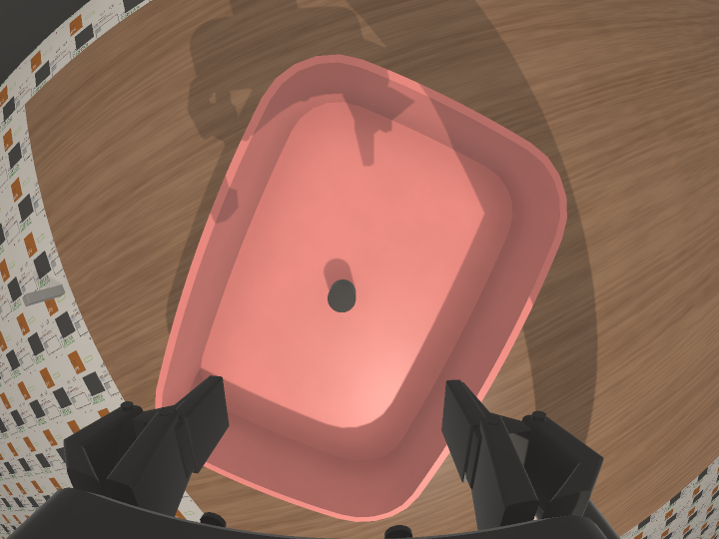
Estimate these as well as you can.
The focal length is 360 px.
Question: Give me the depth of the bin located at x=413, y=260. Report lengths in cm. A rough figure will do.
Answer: 29

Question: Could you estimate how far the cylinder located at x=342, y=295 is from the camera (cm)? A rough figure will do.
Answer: 27

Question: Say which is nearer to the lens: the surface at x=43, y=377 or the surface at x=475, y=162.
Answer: surface at x=475, y=162

